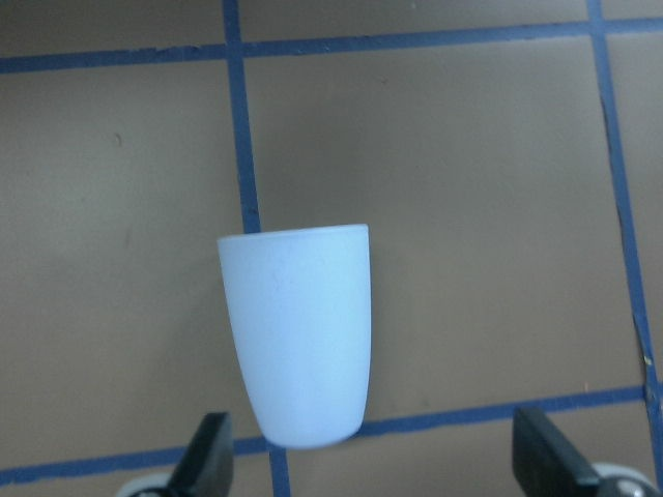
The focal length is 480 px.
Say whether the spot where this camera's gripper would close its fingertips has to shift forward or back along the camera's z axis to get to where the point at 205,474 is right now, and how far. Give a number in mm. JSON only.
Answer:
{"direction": "back", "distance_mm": 43}

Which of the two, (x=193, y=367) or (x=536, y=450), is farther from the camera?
(x=193, y=367)

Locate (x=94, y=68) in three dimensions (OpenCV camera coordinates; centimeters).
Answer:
(-14.4, -11.0, 29.0)

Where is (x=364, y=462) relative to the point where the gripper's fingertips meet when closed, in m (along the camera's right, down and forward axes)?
(0.007, 0.069, 0.128)

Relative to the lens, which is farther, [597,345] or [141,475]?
[597,345]

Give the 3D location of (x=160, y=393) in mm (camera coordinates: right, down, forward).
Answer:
(-101, 84, 281)

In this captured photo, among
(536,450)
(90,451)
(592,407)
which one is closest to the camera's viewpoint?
(536,450)

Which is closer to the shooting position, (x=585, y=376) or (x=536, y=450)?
(x=536, y=450)

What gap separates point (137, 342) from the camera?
0.923 ft

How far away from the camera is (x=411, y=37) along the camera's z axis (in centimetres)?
30.8

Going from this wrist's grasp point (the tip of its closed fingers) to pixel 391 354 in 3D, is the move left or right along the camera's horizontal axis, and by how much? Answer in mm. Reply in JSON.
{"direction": "right", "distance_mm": 23}

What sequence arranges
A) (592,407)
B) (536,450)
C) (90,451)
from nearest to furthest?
1. (536,450)
2. (90,451)
3. (592,407)

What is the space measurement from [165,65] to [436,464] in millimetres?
294

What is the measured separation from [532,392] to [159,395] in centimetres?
22.7

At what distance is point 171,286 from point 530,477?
0.22 metres

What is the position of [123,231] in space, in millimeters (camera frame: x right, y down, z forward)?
(-124, -11, 285)

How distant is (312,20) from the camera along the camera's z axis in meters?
0.30

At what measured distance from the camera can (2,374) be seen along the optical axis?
0.27 meters

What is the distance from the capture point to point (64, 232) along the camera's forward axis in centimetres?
28.2

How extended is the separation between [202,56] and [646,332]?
331mm

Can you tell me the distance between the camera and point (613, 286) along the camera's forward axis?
1.011ft

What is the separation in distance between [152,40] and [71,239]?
5.12 inches

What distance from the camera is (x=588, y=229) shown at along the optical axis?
0.31m

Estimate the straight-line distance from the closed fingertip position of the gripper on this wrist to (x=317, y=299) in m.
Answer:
0.07

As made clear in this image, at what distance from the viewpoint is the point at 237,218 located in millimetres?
291

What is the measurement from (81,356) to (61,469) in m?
0.07

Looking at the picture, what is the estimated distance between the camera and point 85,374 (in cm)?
27.8
